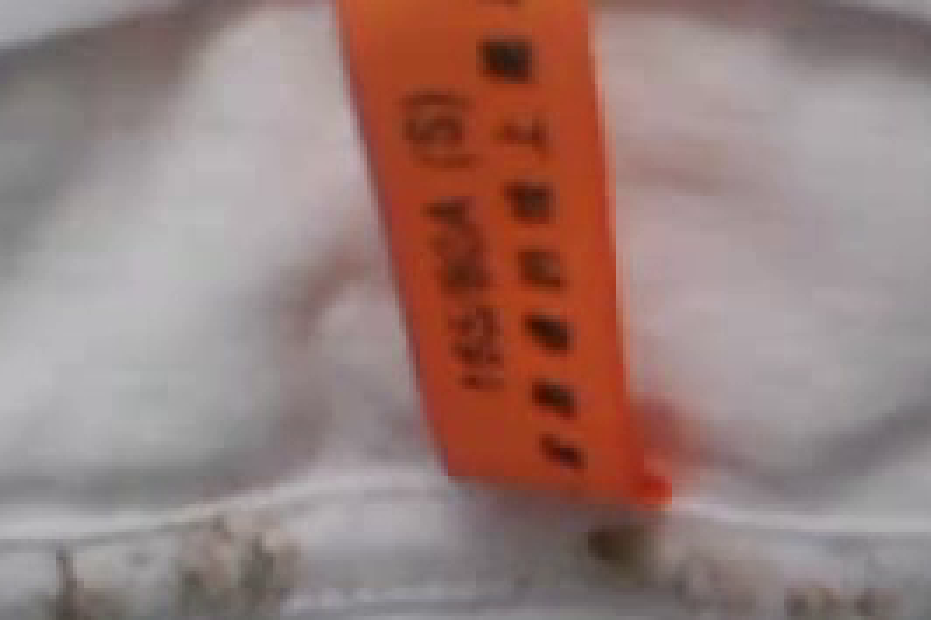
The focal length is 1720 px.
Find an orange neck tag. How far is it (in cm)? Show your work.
Location: (484, 169)
Edge pixels: (376, 200), (610, 159)
Apparent size = sqrt((610 - 376)^2 + (200 - 159)^2) = 238 px
Real size ≈ 1.4 cm
Distance = focal length * real size / apparent size = 1720 * 1.4 / 238 = 10.1 cm
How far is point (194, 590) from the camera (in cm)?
12.3
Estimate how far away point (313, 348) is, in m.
0.118
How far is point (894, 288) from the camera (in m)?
0.117
